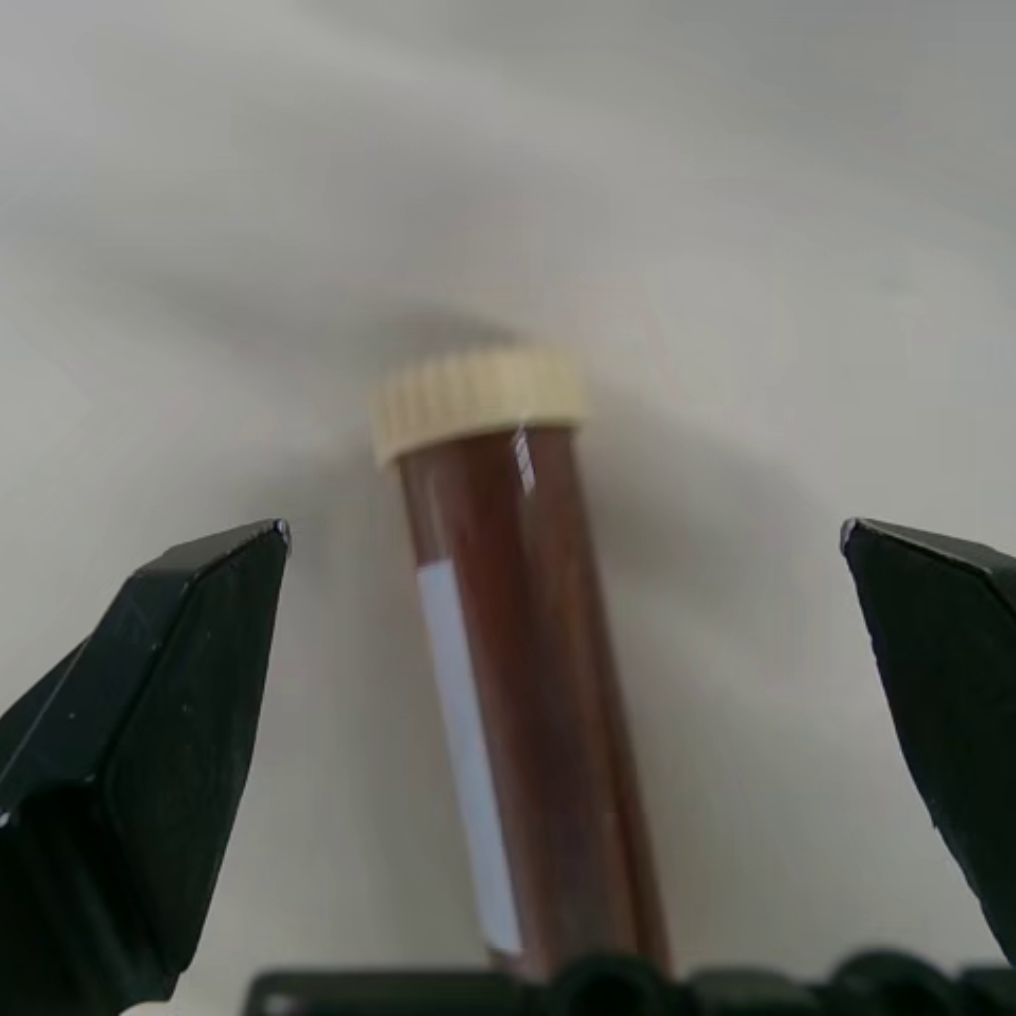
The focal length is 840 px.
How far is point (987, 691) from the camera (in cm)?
7.5
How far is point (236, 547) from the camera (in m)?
0.086
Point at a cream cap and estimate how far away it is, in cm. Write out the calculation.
Pixel: (494, 390)
Opposite edges: (372, 419), (579, 375)
Apparent size = sqrt((579 - 372)**2 + (419 - 375)**2) = 212 px
Real size ~ 3.2 cm
Depth = focal length * real size / apparent size = 840 * 3.2 / 212 = 12.7 cm
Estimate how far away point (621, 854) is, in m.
0.120
